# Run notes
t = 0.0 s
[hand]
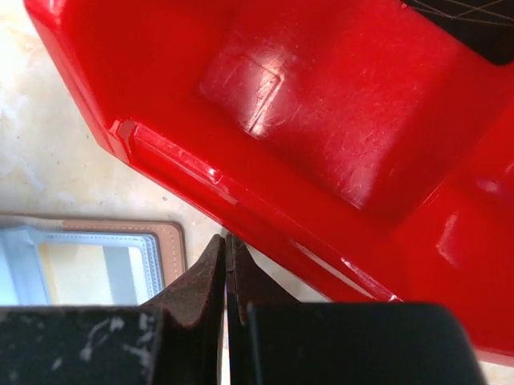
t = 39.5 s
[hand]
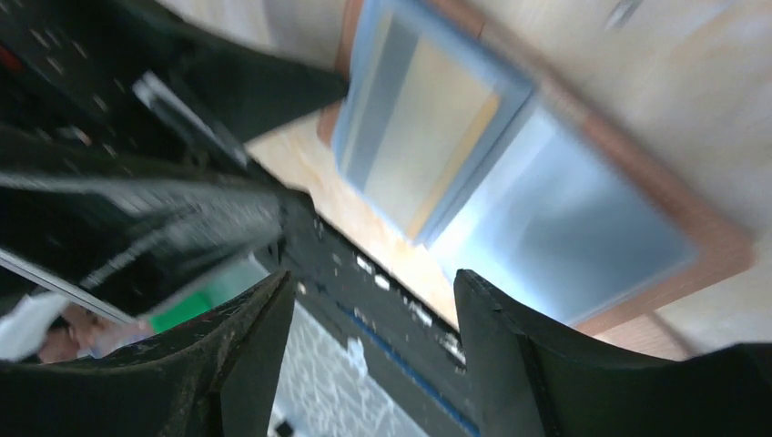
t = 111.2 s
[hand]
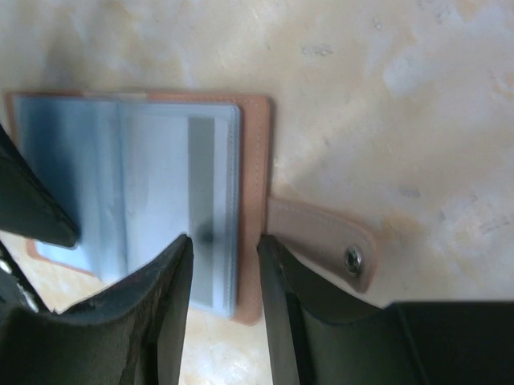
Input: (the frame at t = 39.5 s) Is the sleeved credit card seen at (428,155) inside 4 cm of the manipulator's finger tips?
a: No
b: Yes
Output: a: No
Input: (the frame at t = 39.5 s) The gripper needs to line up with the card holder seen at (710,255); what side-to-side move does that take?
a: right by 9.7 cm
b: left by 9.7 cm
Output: a: right by 9.7 cm
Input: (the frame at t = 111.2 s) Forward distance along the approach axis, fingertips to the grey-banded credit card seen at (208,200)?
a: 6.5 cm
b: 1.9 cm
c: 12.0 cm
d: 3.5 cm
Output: b: 1.9 cm
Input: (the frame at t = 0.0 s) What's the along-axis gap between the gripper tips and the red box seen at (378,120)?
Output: 1.9 cm
